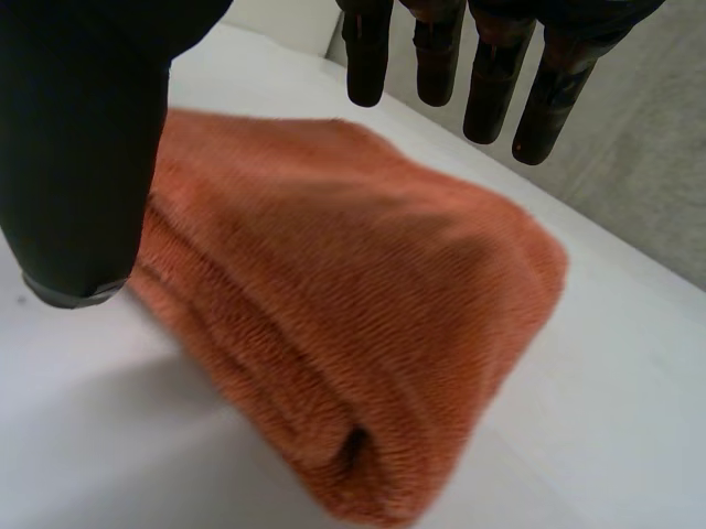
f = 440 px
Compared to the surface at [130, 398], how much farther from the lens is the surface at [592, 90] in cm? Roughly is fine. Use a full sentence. The distance from the camera to the surface at [592, 90] minus the distance to the surface at [130, 398] comes out to 47 centimetres.
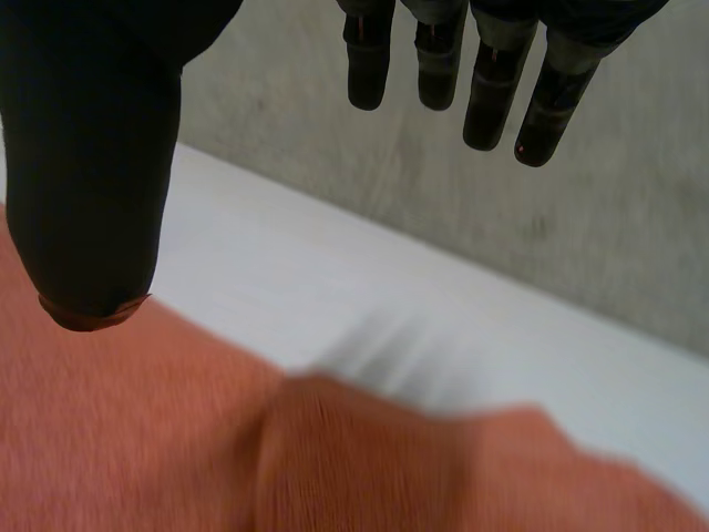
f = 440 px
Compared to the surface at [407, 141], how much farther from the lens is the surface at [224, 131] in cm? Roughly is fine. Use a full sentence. The distance from the camera to the surface at [224, 131] minus the distance to the surface at [407, 141] comes out to 12 centimetres.
